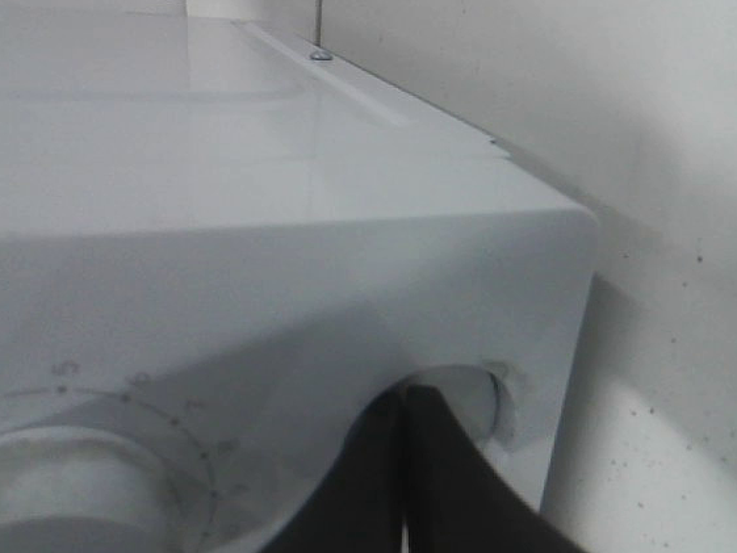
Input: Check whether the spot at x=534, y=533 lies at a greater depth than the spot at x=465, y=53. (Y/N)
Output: N
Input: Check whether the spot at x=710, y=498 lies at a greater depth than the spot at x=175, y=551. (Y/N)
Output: Y
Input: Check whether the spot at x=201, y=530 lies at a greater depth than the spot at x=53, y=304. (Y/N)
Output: Y
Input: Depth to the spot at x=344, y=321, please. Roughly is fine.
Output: 4 inches
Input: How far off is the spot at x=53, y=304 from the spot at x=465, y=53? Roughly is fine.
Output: 6 inches
